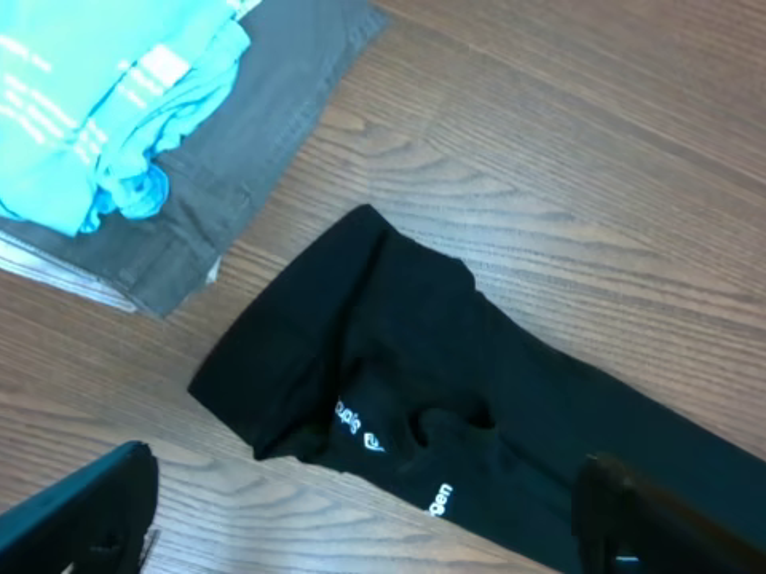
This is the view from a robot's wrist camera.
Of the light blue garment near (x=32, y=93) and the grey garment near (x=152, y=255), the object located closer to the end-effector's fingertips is the grey garment.
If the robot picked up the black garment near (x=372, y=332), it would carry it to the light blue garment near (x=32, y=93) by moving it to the left in the frame.
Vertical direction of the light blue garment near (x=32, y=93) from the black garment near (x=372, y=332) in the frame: up
